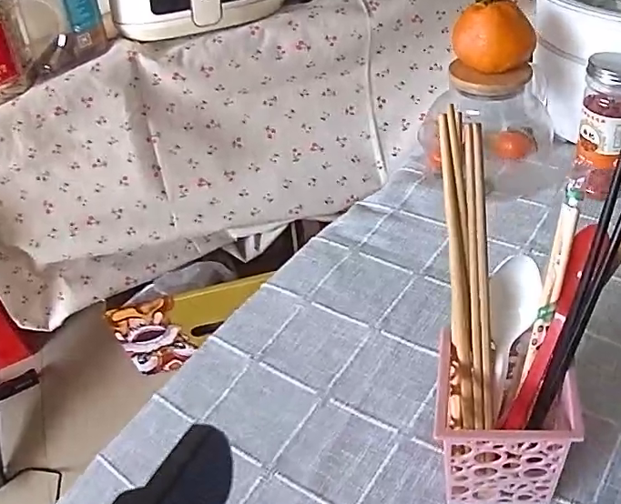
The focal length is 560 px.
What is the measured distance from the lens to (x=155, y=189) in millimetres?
696

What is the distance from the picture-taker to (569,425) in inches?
10.10

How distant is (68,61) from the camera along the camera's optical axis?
2.002 ft

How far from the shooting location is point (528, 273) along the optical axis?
282mm

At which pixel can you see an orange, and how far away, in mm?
(492,35), 455 mm

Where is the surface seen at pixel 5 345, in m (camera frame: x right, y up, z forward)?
(-0.514, -0.141, 0.820)

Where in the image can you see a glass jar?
(492, 126)

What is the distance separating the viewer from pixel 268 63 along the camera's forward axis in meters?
0.66

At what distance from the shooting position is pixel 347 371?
1.382ft

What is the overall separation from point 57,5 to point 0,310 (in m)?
0.46

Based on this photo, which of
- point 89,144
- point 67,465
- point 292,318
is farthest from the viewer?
point 67,465

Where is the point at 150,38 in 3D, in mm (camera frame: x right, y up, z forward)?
(-205, 255, 631)

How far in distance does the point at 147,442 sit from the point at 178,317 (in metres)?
0.32

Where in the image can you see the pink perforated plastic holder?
[510, 445]

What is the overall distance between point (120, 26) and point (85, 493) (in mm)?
526

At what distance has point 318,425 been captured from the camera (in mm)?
390

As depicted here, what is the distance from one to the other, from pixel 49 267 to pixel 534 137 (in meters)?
0.64

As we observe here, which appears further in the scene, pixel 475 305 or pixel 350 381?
pixel 350 381

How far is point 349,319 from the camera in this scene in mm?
459

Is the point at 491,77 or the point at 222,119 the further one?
the point at 222,119

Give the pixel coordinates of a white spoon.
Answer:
(516, 295)
